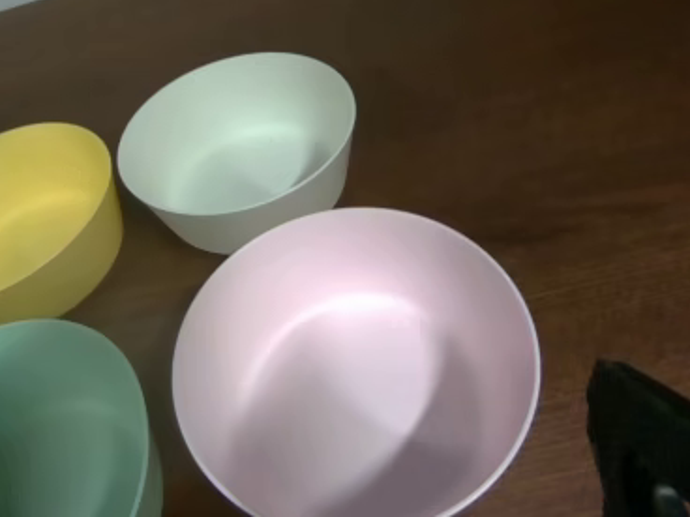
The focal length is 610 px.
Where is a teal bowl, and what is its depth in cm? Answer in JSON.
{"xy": [64, 461], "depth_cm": 24.4}
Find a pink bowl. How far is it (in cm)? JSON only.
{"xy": [359, 354], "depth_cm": 24.4}
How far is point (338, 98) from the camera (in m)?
0.308
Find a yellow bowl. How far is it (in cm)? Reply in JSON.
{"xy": [0, 242], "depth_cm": 34.4}
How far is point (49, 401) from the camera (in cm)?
25.4
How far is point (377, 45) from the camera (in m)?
0.403
